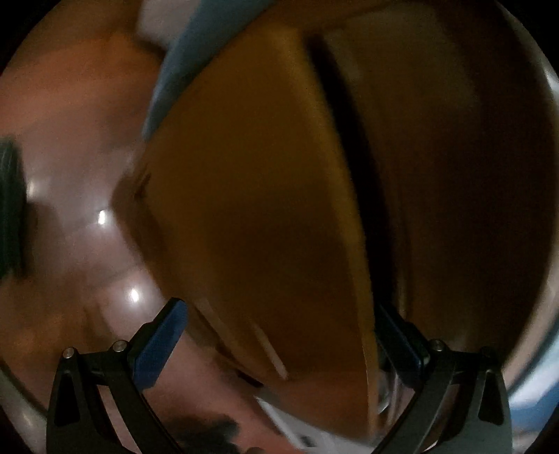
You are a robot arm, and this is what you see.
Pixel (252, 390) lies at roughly 0.581 meters from the camera.
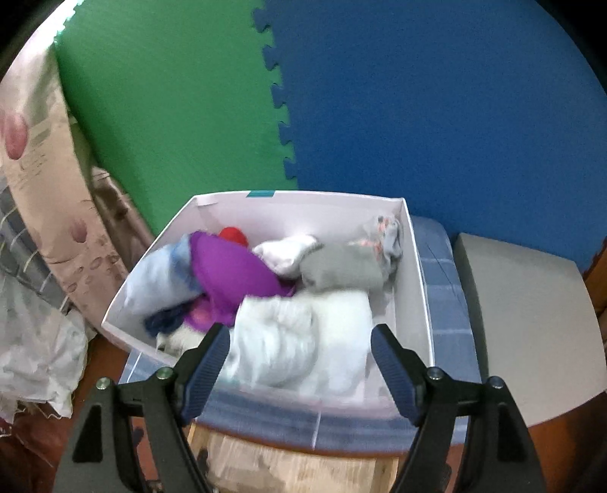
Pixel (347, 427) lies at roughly 0.191 meters from the camera.
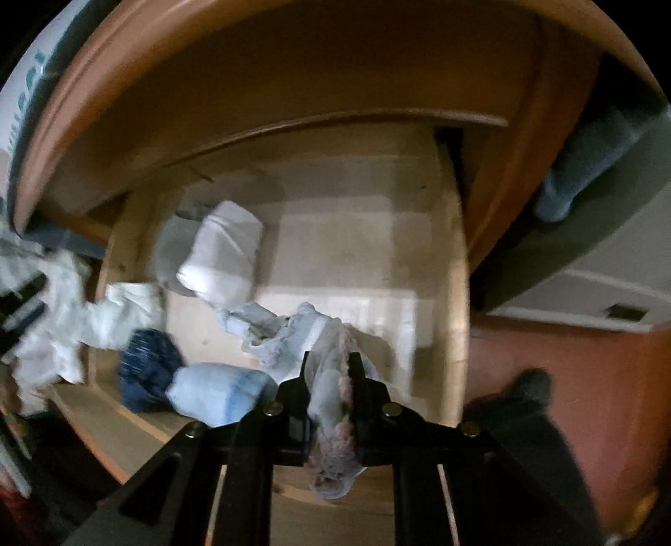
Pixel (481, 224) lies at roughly 0.165 meters from the camera.
